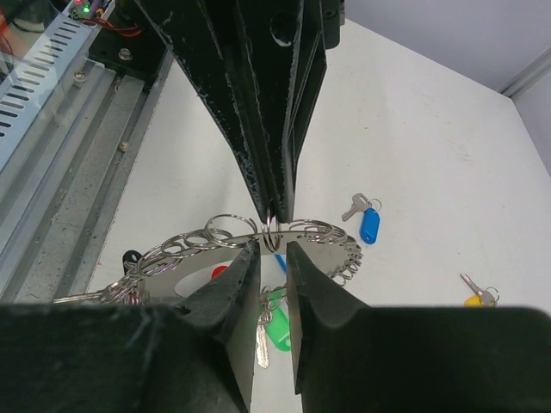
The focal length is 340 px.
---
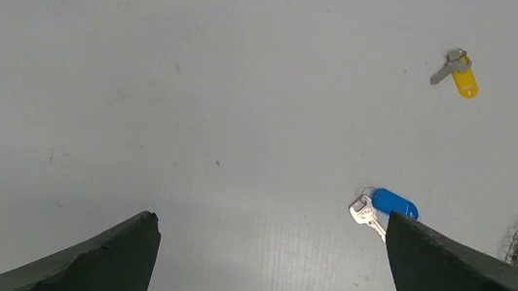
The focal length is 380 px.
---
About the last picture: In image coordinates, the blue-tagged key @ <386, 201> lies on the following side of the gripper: right.
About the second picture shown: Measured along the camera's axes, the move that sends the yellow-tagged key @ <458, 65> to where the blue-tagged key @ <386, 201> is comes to 8.8 cm left, 13.7 cm down and 4.2 cm back.
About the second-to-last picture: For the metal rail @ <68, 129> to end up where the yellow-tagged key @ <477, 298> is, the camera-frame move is 43.1 cm right, 17.9 cm down and 8.9 cm forward.
